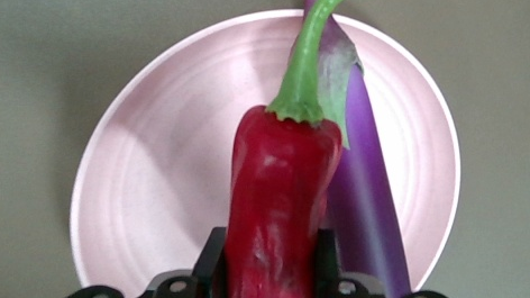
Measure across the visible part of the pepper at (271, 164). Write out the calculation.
Actual span ≈ 3.2 cm
Opposite edges: (233, 157), (331, 176)
Apparent span = √((331 − 233)² + (176 − 157)²) = 100 px
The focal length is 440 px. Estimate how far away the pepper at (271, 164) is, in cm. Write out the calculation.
Depth = focal length × actual span ÷ apparent span = 440 × 3.2 ÷ 100 = 14.1 cm
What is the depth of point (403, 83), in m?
0.234
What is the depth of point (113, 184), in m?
0.200
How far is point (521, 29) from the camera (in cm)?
27.0
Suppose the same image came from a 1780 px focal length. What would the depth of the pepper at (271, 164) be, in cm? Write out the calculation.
Depth = focal length × actual span ÷ apparent span = 1780 × 3.2 ÷ 100 = 57.0 cm
